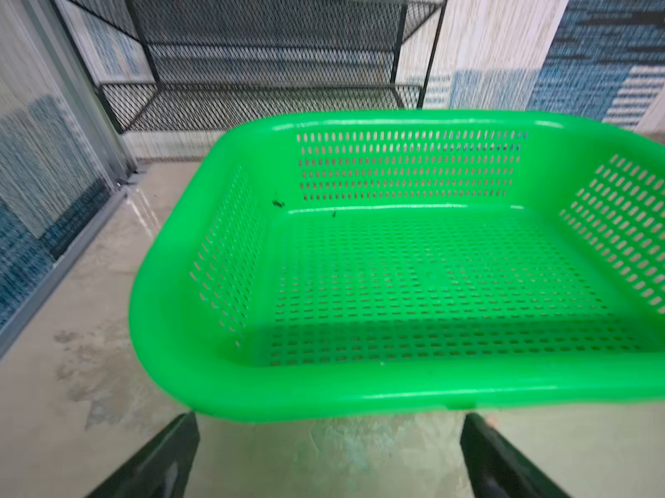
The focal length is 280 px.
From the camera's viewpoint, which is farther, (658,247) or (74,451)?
(658,247)

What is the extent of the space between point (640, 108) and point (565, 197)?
342mm

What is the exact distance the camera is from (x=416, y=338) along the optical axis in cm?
21.2

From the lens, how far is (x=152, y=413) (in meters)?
0.182

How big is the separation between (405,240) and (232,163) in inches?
7.01

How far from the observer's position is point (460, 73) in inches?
15.79

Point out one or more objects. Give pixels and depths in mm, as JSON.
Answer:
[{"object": "green basket", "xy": [335, 388], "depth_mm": 101}]

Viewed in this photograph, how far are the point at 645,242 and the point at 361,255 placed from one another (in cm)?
23.2

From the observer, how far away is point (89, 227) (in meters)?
0.350

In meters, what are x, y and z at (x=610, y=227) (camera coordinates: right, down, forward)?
(0.255, -0.019, 0.257)

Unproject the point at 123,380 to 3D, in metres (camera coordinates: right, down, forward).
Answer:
(-0.145, 0.085, 0.195)

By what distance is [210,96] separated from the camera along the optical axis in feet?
1.228

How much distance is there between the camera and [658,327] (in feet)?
0.711

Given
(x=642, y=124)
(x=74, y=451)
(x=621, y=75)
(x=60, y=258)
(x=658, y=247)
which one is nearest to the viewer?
(x=74, y=451)

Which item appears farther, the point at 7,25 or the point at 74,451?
the point at 7,25

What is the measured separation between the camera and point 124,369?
0.655ft

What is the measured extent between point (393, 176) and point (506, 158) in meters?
0.122

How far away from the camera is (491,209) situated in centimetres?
32.6
